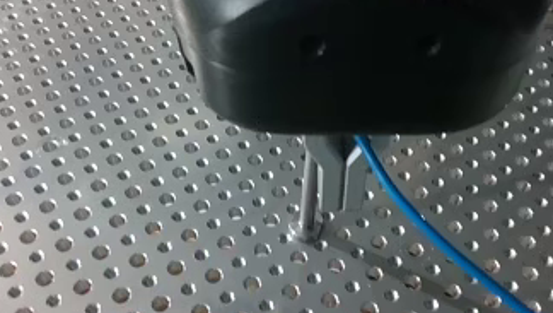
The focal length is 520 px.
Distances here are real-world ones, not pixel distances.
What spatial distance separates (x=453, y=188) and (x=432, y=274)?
60mm

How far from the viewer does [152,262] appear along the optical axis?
0.884 feet

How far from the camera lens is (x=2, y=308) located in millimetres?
253

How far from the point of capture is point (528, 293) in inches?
10.23

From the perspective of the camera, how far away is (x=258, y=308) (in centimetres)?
25.3

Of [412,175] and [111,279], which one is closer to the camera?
[111,279]

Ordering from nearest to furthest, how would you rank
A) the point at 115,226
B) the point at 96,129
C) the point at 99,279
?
the point at 99,279 → the point at 115,226 → the point at 96,129

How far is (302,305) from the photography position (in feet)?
0.836

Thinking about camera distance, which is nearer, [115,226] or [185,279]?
[185,279]

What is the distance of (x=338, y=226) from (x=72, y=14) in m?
0.265

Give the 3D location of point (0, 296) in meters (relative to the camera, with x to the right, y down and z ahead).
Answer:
(-0.133, 0.068, 0.257)

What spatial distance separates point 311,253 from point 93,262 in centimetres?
11.2

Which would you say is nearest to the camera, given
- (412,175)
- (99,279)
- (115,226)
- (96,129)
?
(99,279)

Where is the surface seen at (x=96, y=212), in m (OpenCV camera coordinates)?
(-0.098, 0.031, 0.289)

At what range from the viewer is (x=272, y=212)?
0.951 ft

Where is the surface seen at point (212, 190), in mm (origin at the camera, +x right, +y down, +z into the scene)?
(-37, 20, 299)

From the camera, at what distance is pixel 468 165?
1.044 ft

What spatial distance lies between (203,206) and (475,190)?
0.160 meters

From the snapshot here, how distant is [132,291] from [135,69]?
0.171 m

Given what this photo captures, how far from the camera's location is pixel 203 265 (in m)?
0.268

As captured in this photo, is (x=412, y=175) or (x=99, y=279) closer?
(x=99, y=279)

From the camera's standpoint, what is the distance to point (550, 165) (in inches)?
12.43

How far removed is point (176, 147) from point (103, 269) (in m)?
0.086
